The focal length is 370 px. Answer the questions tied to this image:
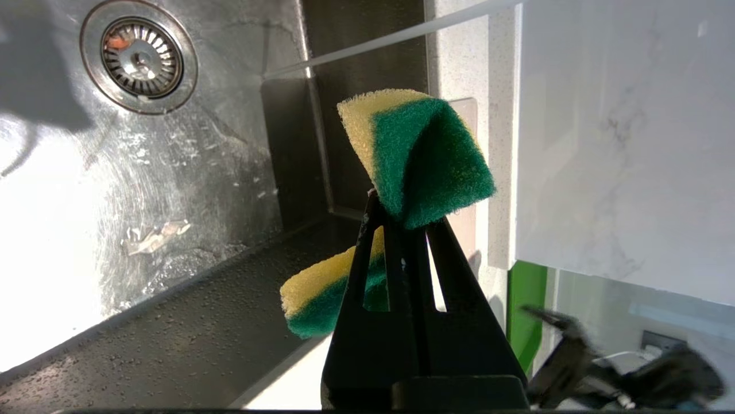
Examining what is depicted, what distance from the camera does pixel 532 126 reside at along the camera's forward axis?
595 millimetres

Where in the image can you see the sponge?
(422,155)

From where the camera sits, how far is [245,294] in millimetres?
445

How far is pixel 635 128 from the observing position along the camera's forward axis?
51.5 centimetres

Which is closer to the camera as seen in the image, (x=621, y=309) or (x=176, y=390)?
(x=176, y=390)

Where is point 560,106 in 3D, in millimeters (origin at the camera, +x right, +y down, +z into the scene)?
(290, -158, 560)

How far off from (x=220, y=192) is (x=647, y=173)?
58.9 cm

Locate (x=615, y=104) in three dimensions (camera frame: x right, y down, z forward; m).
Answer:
(0.345, -0.149, 0.518)

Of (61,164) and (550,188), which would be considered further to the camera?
(550,188)

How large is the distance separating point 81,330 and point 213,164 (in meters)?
0.229

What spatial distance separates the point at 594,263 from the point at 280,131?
1.785 ft

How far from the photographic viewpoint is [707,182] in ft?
1.610

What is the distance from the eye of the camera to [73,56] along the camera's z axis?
36.8 cm

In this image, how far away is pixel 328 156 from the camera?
61.2 cm

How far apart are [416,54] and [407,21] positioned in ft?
0.138

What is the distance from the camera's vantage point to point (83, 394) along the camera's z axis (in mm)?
328

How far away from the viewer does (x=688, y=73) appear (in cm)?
46.3

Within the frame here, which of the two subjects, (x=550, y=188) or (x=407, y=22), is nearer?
(x=407, y=22)
